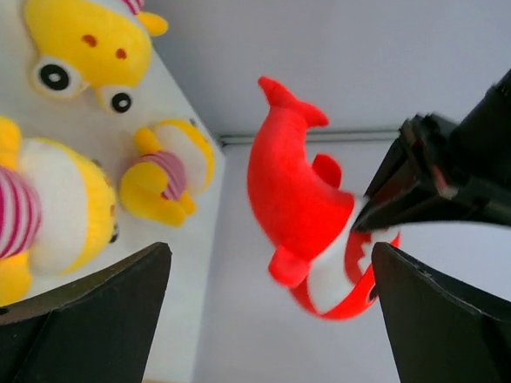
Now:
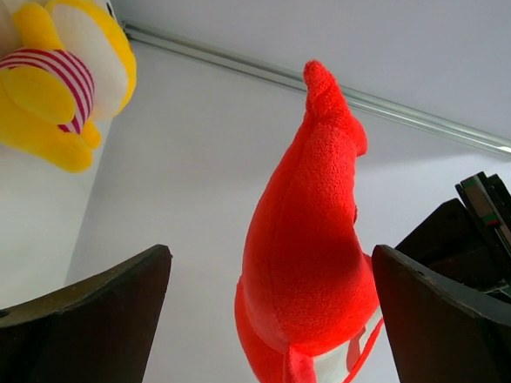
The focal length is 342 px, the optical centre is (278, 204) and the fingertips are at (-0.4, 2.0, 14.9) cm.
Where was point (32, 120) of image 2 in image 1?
[147, 194]
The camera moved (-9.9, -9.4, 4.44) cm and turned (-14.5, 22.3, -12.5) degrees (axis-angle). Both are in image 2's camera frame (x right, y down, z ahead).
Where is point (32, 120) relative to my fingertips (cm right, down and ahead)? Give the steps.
Match in image 1: (147, 194)
Lens distortion: small
Without the rotation = (147, 194) rotated by (14.5, -22.3, 12.5) degrees = (-40, 31)
Disparity in y = 31 - 120 = -89 px
Pixels from centre = 31 - 204 = -173 px
Depth = (focal length * move down - pixels from centre * move ahead) / disparity = (342 * (-9.4) - (-173) * 4.44) / (-89) = (-3214.8 - (-768.12)) / (-89) = -2446.68 / (-89) = 27.5 cm
Right of the camera ~ -20.1 cm
Down from the camera ~ -6.8 cm
From the fingertips = (right, down, depth) - fingertips = (-20.1, -6.8, 27.5) - (-0.4, 2.0, 14.9) = (-19.7, -8.8, 12.6) cm
Between the fingers? no
